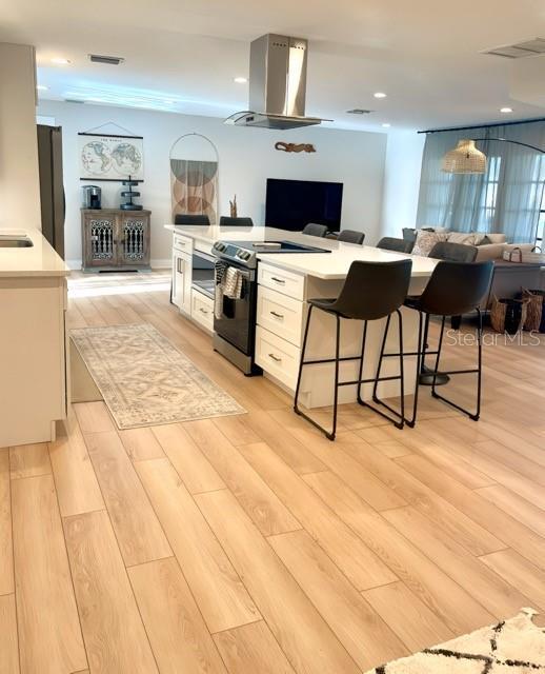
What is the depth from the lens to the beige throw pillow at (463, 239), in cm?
795.7
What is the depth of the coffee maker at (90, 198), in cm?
849.2
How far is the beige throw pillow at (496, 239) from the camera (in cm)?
782.0
